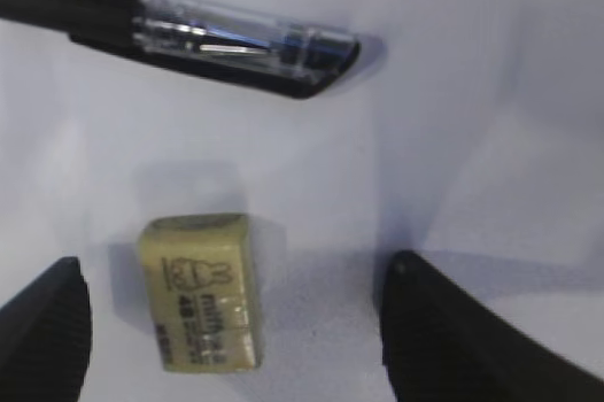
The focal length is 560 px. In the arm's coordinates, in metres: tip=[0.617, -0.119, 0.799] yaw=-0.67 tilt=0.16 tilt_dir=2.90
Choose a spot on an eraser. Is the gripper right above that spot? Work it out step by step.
Eraser: pixel (203, 291)
Going straight down, the gripper lands at: (233, 270)
Gap right in the picture ≈ -0.005 m
Gap up in the picture ≈ 0.003 m
Picture right, in the arm's axes = (cos(yaw), sin(yaw)) = (cos(-0.67), sin(-0.67)) = (0.784, -0.621)
Picture up, in the arm's axes = (-sin(yaw), cos(yaw)) = (0.621, 0.784)
Move = gap right × picture right + gap up × picture up = -0.005 × (0.784, -0.621) + 0.003 × (0.621, 0.784) = (-0.002, 0.005) m
Target = tip + move = (0.617, -0.119) + (-0.002, 0.005) = (0.615, -0.114) m
Distance to move = √((-0.002)² + 0.005²) = 0.005 m
Lined up (within 0.02 m)? 0.005 < 0.02, so yes
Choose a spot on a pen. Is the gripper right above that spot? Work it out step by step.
Pen: pixel (157, 26)
Going straight down, the gripper lands at: (233, 270)
Gap right in the picture ≈ -0.014 m
Gap up in the picture ≈ 0.053 m
Picture right, in the arm's axes = (cos(yaw), sin(yaw)) = (cos(-0.67), sin(-0.67)) = (0.784, -0.621)
Picture up, in the arm's axes = (-sin(yaw), cos(yaw)) = (0.621, 0.784)
Move = gap right × picture right + gap up × picture up = -0.014 × (0.784, -0.621) + 0.053 × (0.621, 0.784) = (0.022, 0.050) m
Target = tip + move = (0.617, -0.119) + (0.022, 0.050) = (0.639, -0.069) m
Distance to move = √(0.022² + 0.050²) = 0.055 m
Lined up (within 0.02 m)? 0.055 ≥ 0.02, so no
